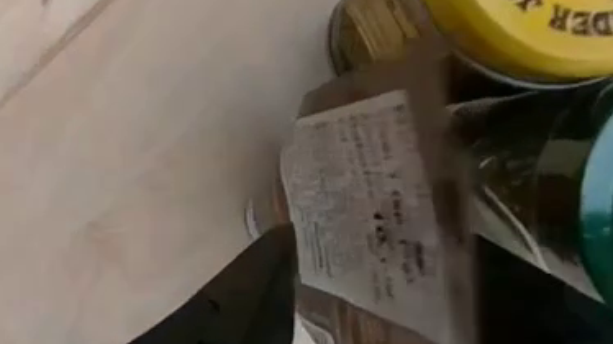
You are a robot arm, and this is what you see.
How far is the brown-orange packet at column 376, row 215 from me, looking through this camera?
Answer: Close to 9.0 cm.
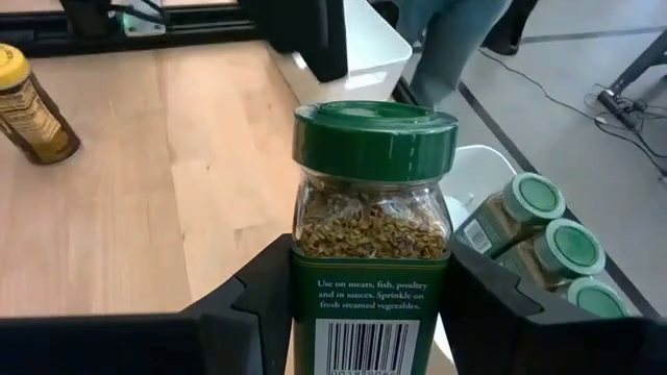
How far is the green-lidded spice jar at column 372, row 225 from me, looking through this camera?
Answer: Close to 8.2 cm.
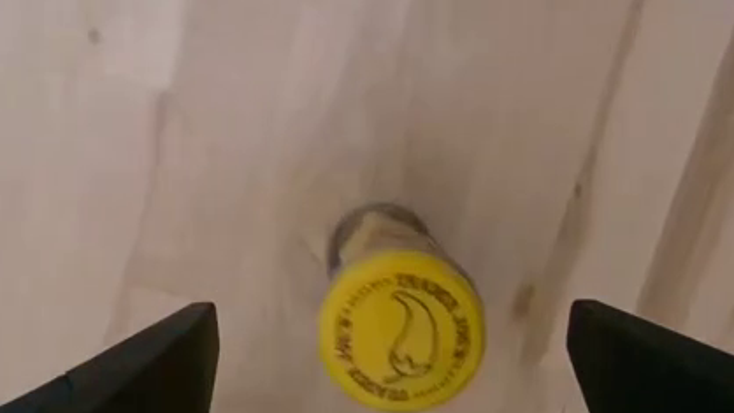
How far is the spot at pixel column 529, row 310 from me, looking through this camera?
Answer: Close to 27.3 cm.
